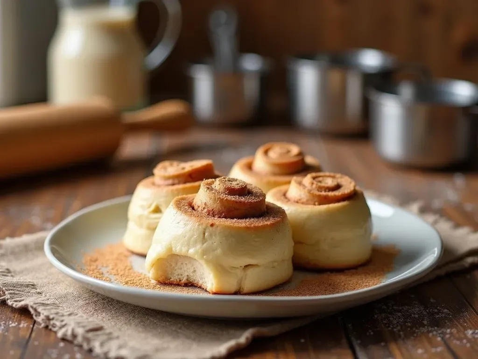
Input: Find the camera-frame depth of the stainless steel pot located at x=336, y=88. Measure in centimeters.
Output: 99 centimeters
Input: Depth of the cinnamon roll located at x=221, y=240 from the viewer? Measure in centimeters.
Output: 56 centimeters
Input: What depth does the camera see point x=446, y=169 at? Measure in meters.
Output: 0.91 meters
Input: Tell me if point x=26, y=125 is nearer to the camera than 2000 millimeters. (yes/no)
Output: Yes
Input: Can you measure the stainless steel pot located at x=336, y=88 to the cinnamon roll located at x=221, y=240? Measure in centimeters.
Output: 45 centimeters
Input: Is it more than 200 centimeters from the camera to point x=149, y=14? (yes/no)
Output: No
